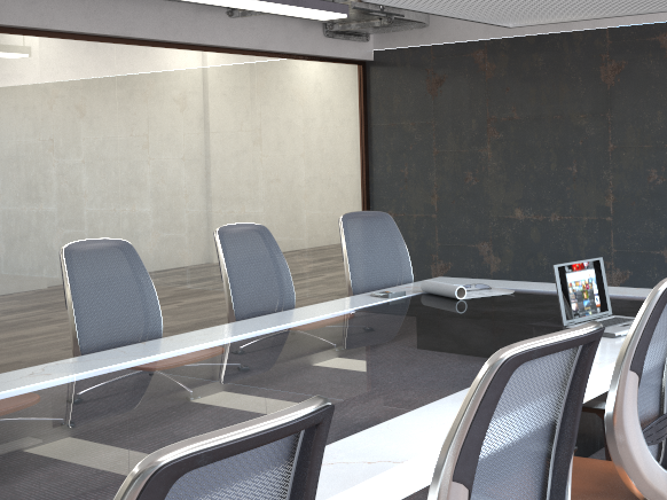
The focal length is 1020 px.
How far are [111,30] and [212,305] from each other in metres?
2.44

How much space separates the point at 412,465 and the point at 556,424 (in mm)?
429

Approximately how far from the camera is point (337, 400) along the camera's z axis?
10.7 ft

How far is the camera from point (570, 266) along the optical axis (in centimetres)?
434

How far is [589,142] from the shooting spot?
8.74 meters

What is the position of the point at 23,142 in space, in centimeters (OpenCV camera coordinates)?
(-213, -74, 711)

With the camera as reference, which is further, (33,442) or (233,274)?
(233,274)

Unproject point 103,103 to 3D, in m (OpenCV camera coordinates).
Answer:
(-1.71, -1.09, 7.63)

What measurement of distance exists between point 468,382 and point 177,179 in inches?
205

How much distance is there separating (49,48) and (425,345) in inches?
171

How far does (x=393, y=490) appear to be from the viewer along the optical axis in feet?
8.34

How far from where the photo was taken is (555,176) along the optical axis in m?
8.97

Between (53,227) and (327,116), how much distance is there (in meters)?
3.26

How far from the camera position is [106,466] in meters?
2.68

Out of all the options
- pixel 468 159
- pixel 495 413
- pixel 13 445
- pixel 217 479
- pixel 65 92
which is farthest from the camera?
pixel 468 159

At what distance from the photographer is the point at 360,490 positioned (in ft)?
7.98

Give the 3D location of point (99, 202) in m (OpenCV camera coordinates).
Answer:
(-1.73, -0.36, 7.64)

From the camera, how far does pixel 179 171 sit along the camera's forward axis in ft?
27.1

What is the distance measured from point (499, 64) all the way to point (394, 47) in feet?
3.91

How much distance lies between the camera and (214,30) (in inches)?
328

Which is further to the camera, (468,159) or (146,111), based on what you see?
(468,159)

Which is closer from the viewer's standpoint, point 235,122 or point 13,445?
point 13,445

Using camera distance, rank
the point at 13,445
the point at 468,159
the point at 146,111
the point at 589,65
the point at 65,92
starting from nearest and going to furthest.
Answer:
the point at 13,445
the point at 65,92
the point at 146,111
the point at 589,65
the point at 468,159
